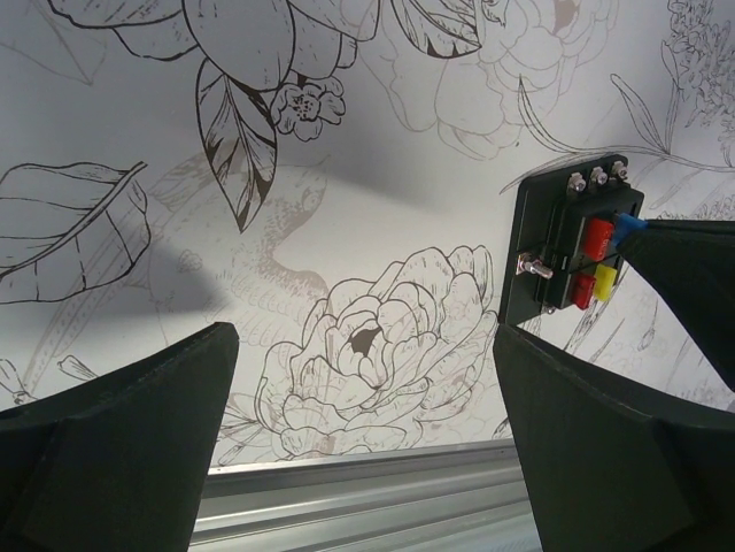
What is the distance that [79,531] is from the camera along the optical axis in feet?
0.242

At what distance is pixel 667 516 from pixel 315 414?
0.546 ft

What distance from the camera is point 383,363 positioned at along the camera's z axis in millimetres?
219

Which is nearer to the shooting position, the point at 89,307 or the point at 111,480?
the point at 111,480

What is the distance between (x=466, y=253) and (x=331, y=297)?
0.069m

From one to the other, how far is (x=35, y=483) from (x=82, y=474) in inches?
0.41

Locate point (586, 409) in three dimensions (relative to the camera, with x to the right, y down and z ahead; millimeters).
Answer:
(42, 25, 86)

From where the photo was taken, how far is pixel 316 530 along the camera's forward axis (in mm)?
259

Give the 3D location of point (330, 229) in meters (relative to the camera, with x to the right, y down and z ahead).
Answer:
(-0.014, -0.018, 0.167)

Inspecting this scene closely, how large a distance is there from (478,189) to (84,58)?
14.6 cm

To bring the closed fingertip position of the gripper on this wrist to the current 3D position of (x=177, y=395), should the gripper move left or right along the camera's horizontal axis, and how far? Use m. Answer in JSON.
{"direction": "left", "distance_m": 0.039}

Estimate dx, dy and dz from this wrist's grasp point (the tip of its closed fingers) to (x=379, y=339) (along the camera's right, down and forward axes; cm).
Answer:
(1.2, 1.1, 6.0)

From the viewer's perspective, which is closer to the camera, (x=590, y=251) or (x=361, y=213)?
(x=361, y=213)

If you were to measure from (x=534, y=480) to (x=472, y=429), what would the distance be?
0.190m

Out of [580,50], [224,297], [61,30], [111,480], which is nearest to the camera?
[111,480]

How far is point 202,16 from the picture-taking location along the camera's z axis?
0.117 meters

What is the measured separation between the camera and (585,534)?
0.087 meters

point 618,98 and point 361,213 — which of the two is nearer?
point 361,213

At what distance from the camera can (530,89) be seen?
0.181 meters

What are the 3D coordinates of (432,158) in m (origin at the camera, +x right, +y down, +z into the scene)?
(0.025, -0.046, 0.175)

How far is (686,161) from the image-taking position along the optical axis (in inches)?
10.42

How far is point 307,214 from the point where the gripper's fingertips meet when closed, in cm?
4.4

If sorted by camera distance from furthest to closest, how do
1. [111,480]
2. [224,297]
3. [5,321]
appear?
[224,297], [5,321], [111,480]

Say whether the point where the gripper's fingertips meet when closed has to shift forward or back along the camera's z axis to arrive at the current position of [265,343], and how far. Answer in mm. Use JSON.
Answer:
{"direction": "forward", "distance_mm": 29}

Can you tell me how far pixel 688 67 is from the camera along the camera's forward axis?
0.733 feet

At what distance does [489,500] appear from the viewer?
1.192ft

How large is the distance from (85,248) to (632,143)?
0.249m
